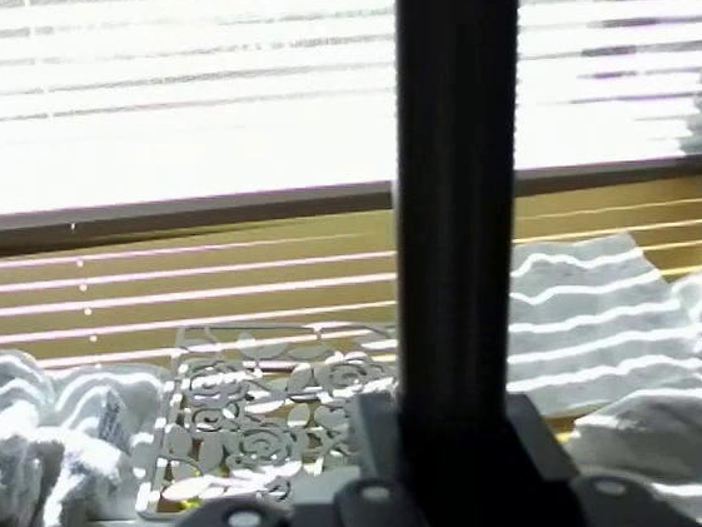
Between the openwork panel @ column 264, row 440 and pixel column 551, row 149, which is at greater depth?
Given the openwork panel @ column 264, row 440 and pixel column 551, row 149, the farther one from the lens is pixel column 551, row 149.
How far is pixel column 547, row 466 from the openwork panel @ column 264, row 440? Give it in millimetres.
Measured point to point, pixel column 547, row 466 and the openwork panel @ column 264, row 440 are 377 millimetres apart.
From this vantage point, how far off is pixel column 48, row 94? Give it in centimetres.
Pixel column 48, row 94 lies at roughly 70.1 centimetres from the camera.
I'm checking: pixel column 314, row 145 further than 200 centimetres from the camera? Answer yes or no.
No
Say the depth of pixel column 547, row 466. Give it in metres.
From where the picture was taken, pixel column 547, row 466 is about 0.139 metres away.
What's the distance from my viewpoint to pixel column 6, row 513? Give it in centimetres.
The distance from the camera to pixel column 6, row 513 is 43.5 centimetres.
